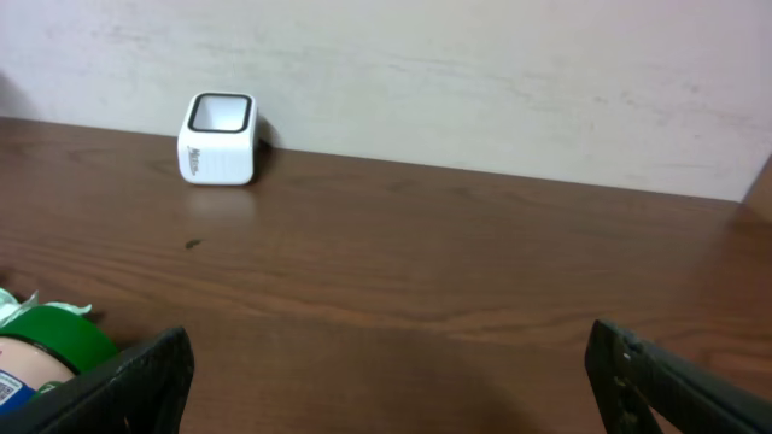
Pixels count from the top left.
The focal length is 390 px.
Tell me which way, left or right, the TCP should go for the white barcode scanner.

Pretty sure it's left.

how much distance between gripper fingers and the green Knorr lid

Something like 22.0 cm.

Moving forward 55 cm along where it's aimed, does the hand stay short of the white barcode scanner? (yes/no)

no

